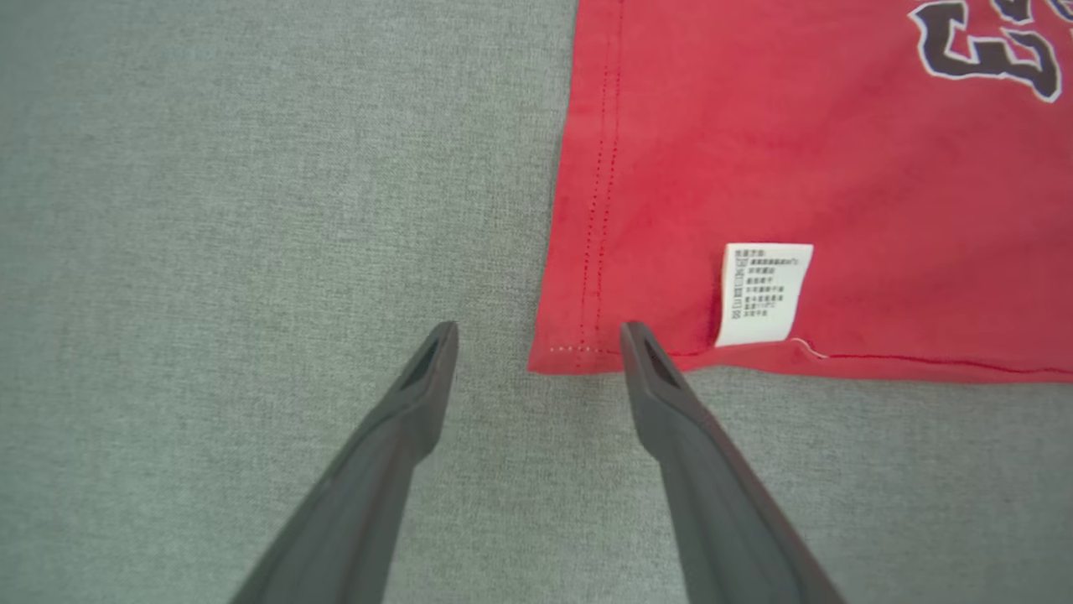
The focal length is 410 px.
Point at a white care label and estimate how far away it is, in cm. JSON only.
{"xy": [764, 294], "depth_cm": 11.7}
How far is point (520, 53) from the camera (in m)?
0.152
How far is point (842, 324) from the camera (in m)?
0.133
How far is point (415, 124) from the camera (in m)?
0.145
